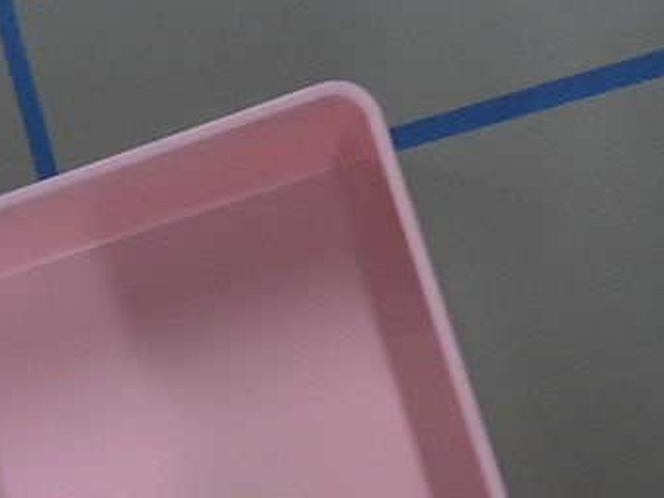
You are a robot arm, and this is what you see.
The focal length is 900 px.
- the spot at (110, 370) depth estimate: 389 millimetres
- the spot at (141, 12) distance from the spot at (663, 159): 224 millimetres
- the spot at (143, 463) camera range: 386 millimetres
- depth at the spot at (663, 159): 350 millimetres
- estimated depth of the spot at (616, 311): 353 millimetres
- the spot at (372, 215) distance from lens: 368 millimetres
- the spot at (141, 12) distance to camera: 390 millimetres
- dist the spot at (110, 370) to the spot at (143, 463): 43 millimetres
